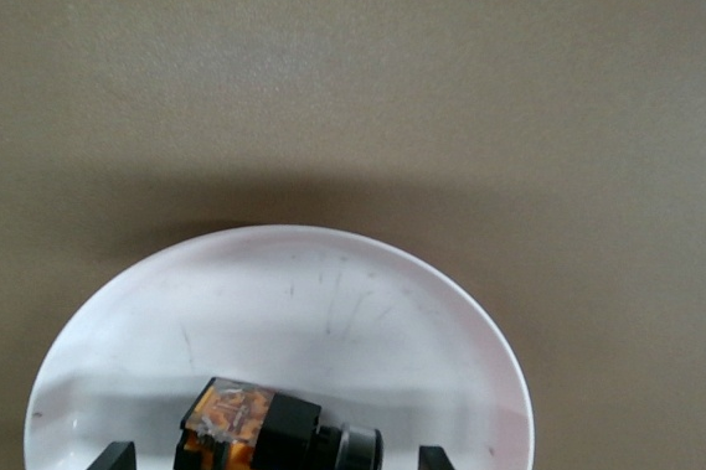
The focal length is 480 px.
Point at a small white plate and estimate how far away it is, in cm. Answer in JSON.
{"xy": [328, 316], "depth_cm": 17.7}
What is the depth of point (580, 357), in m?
0.191
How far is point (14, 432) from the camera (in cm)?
19.0
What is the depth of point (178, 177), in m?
0.165
